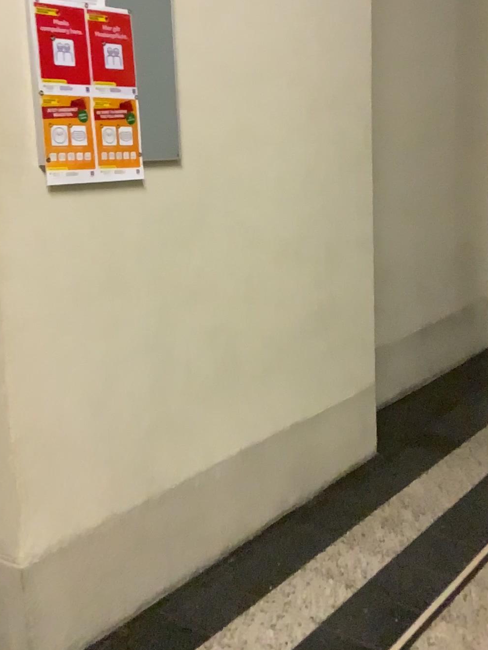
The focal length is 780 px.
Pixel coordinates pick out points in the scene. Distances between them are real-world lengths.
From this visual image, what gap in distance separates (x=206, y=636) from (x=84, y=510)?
0.45 meters

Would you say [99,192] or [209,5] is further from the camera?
[209,5]

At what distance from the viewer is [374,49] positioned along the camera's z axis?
11.1 ft

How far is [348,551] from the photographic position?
245 centimetres

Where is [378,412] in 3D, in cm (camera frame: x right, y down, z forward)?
(64, 41, 370)

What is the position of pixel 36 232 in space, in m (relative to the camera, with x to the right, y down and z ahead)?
(-0.48, -0.22, 1.81)

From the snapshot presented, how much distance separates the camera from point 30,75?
5.63ft

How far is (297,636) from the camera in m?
2.05

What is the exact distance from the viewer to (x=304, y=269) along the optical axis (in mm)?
2714

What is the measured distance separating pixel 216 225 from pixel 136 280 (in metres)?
0.36

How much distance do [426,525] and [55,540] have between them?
1.23 m

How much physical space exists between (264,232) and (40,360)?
3.04 feet

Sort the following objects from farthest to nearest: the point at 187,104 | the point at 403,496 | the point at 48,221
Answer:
1. the point at 403,496
2. the point at 187,104
3. the point at 48,221

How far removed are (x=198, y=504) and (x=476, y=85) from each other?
302cm

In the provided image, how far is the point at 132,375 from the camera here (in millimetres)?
2126

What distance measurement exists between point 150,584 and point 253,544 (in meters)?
0.40

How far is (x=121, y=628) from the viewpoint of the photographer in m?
2.15

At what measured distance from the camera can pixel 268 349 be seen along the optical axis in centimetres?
260

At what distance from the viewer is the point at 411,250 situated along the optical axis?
12.7ft

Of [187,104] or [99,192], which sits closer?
[99,192]

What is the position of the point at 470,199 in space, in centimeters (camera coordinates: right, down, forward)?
(129, -71, 433)

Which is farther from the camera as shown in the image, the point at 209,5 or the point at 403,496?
the point at 403,496

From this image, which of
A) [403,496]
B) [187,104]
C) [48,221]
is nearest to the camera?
[48,221]
